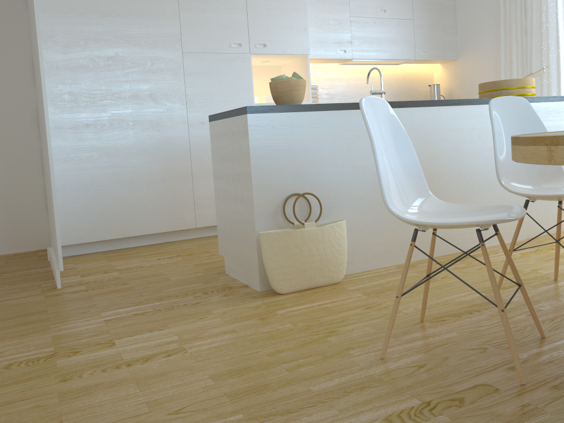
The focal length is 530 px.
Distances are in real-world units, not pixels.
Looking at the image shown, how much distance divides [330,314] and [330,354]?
438 mm

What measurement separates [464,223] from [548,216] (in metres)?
2.44

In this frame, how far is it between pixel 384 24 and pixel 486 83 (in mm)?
1961

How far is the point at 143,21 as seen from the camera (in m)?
4.09

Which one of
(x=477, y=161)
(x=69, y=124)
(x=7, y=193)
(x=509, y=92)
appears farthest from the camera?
(x=7, y=193)

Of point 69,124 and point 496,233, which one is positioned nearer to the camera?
point 496,233

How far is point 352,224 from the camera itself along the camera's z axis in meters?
2.96

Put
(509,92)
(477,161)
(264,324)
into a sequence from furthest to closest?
(509,92) → (477,161) → (264,324)

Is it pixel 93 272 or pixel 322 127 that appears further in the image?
pixel 93 272

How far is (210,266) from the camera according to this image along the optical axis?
340 cm

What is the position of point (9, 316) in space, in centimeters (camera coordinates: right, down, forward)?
(-133, 51, 261)

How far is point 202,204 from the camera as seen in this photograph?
4433 mm

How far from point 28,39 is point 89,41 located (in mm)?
737

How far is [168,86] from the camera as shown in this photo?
13.8ft

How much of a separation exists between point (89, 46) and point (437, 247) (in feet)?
9.52

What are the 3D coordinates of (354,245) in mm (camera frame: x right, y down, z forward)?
(407, 189, 2976)

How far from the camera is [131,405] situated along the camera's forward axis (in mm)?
1613

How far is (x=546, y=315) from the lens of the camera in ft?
6.98

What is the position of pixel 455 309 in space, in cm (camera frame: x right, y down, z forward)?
(74, 41, 228)

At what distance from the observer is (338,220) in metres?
2.85

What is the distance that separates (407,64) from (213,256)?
141 inches

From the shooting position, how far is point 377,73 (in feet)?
19.1

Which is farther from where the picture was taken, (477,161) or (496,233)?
(477,161)
